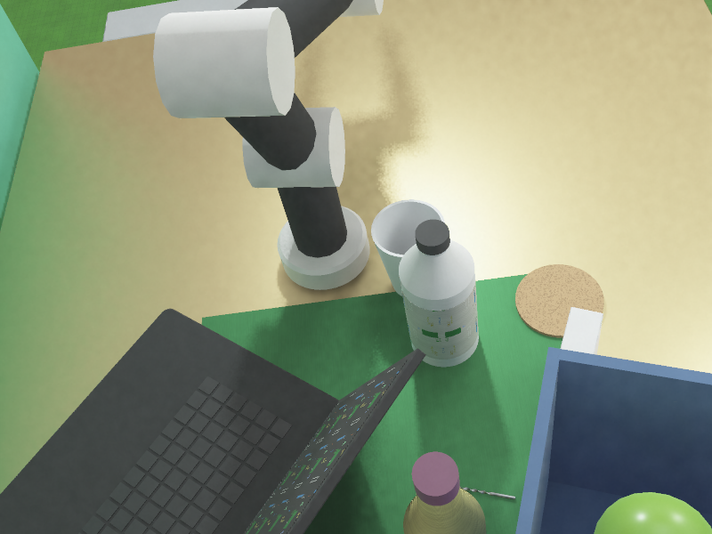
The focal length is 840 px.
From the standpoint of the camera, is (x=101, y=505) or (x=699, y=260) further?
(x=699, y=260)

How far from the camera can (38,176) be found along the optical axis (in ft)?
3.627

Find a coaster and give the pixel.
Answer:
(555, 297)

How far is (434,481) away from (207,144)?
68.1cm

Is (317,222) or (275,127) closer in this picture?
(275,127)

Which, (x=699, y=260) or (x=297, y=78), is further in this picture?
(x=297, y=78)

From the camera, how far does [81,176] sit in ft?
3.587

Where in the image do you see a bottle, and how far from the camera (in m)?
(440, 295), 0.746 m

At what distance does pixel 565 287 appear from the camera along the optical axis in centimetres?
87.4

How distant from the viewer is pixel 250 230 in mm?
994

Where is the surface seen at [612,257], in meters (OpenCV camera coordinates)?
(0.275, -0.010, 0.896)

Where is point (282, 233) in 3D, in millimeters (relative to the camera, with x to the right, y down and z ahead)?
(-82, -37, 938)

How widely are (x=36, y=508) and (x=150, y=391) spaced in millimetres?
153

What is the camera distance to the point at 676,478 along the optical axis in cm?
68.0

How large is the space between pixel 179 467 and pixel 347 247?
0.946 ft

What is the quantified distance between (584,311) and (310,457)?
27.8 centimetres

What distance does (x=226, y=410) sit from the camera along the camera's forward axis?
2.742ft

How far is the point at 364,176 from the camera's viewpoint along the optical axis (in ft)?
3.344

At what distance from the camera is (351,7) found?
0.821m
